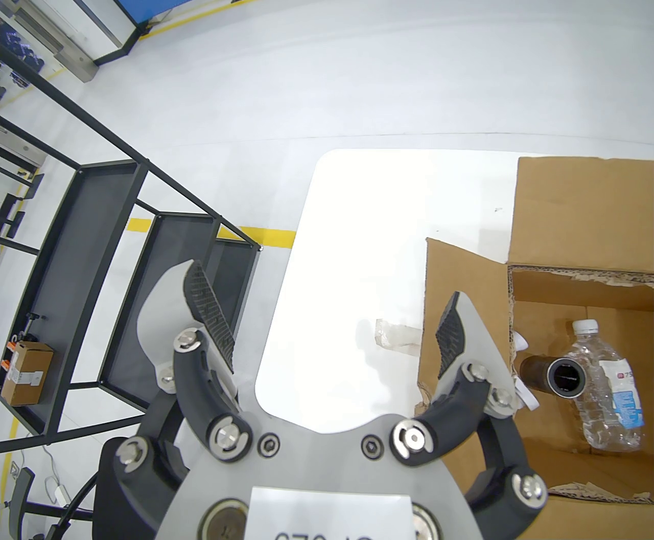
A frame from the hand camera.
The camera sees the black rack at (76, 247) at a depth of 0.69 metres.
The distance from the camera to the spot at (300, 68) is 1.60 metres.
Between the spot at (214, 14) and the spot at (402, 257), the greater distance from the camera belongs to the spot at (214, 14).
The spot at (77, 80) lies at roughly 2.65 metres from the camera.
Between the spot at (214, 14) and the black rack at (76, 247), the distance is 2.82 metres.
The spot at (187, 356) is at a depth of 0.08 metres.
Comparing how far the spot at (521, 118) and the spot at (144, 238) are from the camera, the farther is the spot at (144, 238).
